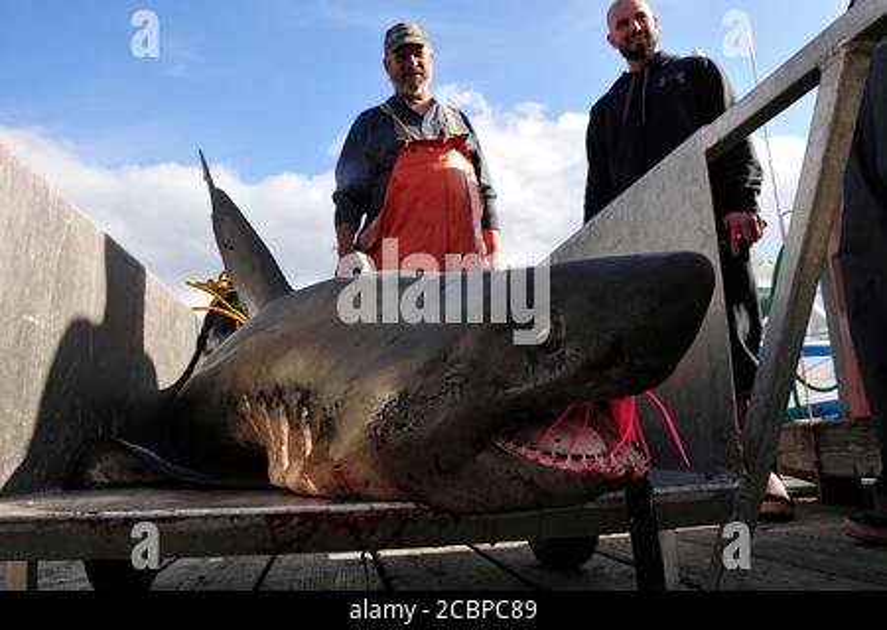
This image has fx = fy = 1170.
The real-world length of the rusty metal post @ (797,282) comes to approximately 0.99 meters.
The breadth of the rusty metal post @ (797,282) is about 0.06 meters.
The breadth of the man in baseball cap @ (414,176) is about 0.52 meters.
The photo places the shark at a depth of 2.03 meters.
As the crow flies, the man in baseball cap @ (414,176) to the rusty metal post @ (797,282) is 1.94 meters.
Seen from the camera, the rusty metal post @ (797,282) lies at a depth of 2.08 meters.
